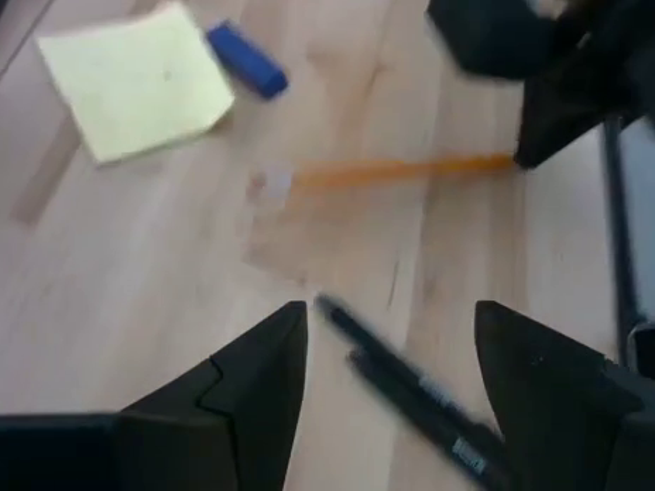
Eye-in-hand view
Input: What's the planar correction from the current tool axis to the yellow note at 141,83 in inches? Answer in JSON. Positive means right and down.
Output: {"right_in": -5, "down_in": -2}
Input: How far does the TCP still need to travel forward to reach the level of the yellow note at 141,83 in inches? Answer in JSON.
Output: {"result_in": 6}
